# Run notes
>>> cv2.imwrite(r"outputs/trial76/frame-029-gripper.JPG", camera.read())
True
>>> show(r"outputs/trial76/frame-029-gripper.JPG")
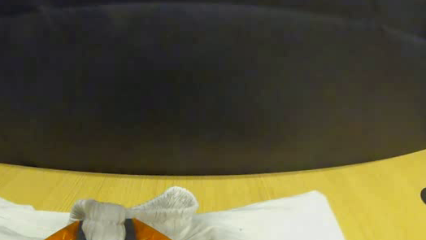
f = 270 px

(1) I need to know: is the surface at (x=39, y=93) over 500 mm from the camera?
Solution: Nope.
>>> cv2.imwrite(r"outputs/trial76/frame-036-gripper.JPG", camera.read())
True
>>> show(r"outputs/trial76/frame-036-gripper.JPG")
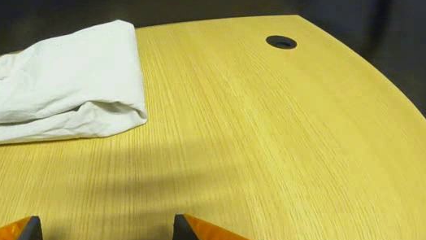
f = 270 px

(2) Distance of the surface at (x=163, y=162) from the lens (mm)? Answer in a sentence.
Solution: It's 241 mm away.
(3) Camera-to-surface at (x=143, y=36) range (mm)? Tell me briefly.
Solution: Close to 453 mm.
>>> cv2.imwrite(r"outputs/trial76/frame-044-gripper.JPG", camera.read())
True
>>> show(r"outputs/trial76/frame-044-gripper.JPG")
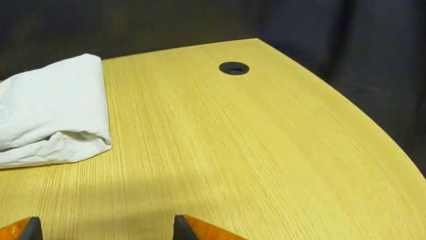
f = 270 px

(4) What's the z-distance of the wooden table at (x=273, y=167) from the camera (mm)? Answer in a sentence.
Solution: Its depth is about 280 mm.
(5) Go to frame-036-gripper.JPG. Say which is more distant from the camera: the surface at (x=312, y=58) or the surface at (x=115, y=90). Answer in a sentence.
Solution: My answer is the surface at (x=312, y=58).
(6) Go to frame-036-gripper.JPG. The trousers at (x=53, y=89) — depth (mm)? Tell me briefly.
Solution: Looks like 245 mm.
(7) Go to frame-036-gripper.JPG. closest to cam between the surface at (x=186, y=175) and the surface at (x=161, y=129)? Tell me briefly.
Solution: Going with the surface at (x=186, y=175).
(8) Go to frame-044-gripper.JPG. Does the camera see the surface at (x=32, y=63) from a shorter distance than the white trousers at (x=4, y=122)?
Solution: Nope.
